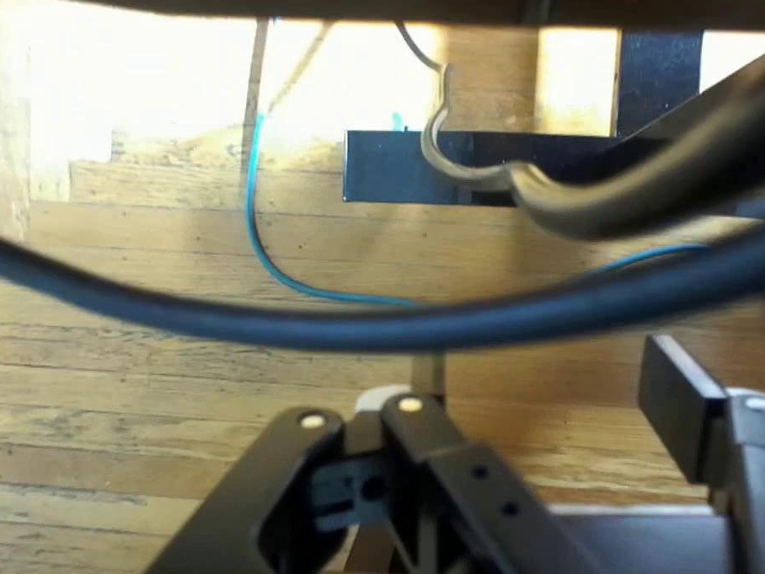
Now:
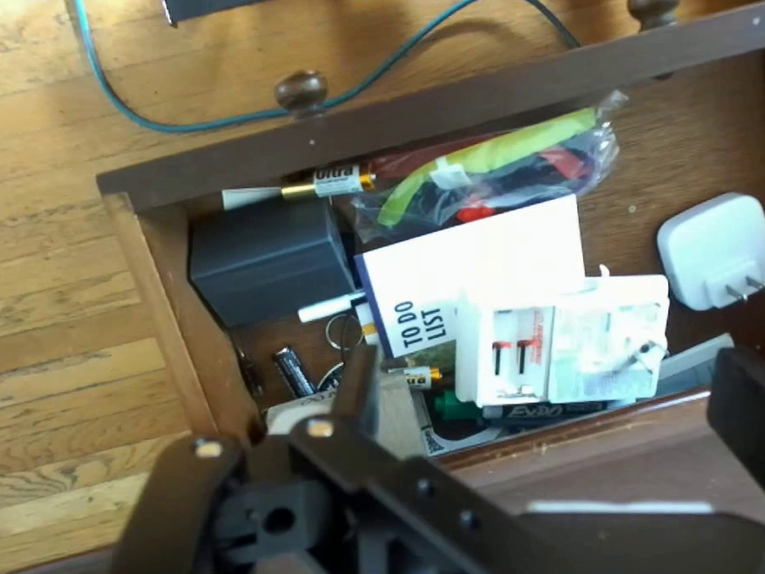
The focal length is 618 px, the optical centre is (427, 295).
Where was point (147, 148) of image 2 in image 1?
[269, 300]
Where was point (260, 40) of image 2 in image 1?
[428, 226]
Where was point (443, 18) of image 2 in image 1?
[637, 259]
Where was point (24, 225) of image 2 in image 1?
[115, 339]
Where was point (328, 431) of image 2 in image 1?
on the gripper
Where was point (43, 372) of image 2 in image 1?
[70, 499]
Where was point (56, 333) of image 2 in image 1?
[100, 461]
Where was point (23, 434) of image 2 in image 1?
[21, 559]
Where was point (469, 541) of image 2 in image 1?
on the gripper
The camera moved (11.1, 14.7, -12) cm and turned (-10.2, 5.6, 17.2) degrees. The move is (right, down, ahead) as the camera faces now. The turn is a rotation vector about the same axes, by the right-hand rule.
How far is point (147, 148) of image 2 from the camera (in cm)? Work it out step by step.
Same point in image 1: (269, 300)
Lens distortion: small
Without the rotation = (269, 300) rotated by (10.2, -5.6, -17.2) degrees = (194, 247)
Shift in y = 247 - 148 = 99 px
Pixels from centre = 247 - 295 = -48 px
Depth = (focal length * move down - pixels from centre * move ahead) / shift = (618 * 14.7 - (-48) * (-12)) / 99 = (9084.6 - 576) / 99 = 8508.6 / 99 = 85.9 cm
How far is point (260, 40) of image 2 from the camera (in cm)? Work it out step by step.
Same point in image 1: (428, 226)
Lens distortion: small
Without the rotation = (428, 226) rotated by (10.2, -5.6, -17.2) degrees = (329, 124)
Shift in y = 124 - 40 = 84 px
Pixels from centre = 124 - 295 = -171 px
Depth = (focal length * move down - pixels from centre * move ahead) / shift = (618 * 14.7 - (-171) * (-12)) / 84 = (9084.6 - 2052) / 84 = 7032.6 / 84 = 83.7 cm
